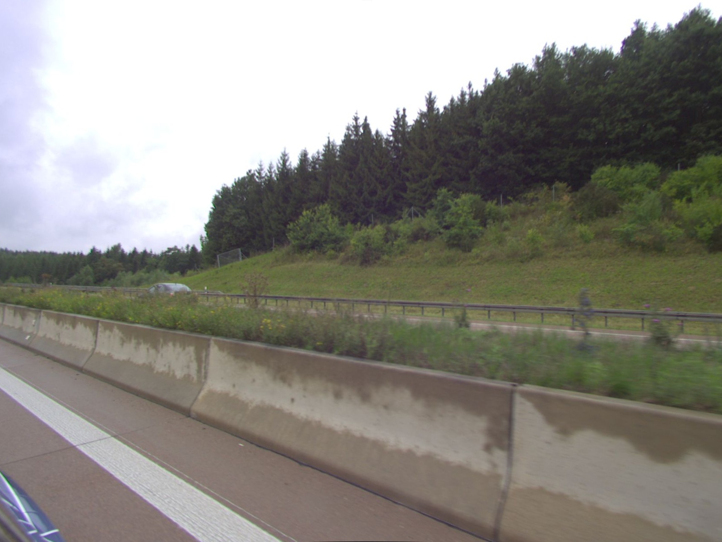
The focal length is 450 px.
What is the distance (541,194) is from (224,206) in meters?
45.1

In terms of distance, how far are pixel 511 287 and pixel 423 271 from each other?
9.00 m

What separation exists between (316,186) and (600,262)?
136ft

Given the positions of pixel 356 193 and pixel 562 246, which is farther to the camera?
pixel 356 193

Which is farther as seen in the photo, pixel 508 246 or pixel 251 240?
pixel 251 240

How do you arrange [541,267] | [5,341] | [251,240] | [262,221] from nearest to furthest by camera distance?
[5,341], [541,267], [262,221], [251,240]

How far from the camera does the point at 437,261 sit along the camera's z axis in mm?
36544

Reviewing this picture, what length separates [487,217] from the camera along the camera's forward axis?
40.5 metres

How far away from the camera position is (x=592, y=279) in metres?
26.2

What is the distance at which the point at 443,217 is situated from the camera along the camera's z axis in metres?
42.5

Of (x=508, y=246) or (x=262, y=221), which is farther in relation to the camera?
(x=262, y=221)

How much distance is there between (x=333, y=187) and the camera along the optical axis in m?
58.5

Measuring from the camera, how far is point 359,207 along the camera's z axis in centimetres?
5642

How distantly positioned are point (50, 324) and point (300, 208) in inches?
2160

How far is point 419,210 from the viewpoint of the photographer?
51699 millimetres

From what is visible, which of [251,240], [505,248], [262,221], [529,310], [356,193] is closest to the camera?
[529,310]

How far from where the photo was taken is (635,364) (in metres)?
2.69

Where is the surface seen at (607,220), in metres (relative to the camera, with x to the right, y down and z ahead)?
(18.38, -3.67, 33.17)

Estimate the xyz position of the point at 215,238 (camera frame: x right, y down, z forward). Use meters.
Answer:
(-22.09, -4.75, 68.76)

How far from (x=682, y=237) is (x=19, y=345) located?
101 feet

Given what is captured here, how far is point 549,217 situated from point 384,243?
1507 cm

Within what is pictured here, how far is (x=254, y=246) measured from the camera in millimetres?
64794

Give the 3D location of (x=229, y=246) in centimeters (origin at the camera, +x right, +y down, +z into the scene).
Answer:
(-1950, -359, 6725)
